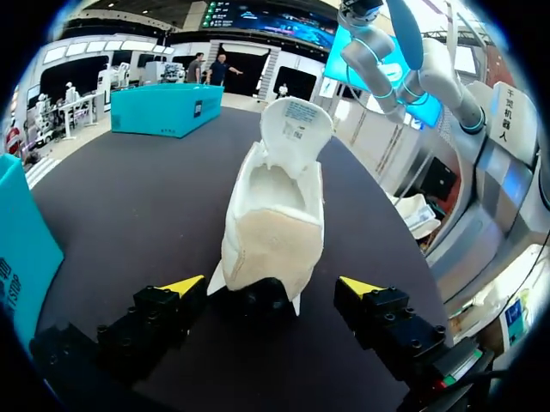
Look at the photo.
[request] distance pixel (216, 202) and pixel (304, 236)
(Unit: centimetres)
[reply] Around 20.4 centimetres, point to point.
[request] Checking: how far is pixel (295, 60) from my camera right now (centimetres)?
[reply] That's 532.2 centimetres.
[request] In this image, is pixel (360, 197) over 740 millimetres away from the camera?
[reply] No
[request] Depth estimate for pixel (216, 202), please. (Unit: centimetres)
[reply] Estimated at 26.9 centimetres.
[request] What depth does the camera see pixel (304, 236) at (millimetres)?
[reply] Estimated at 95 millimetres.
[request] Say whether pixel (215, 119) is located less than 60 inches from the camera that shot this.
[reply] Yes
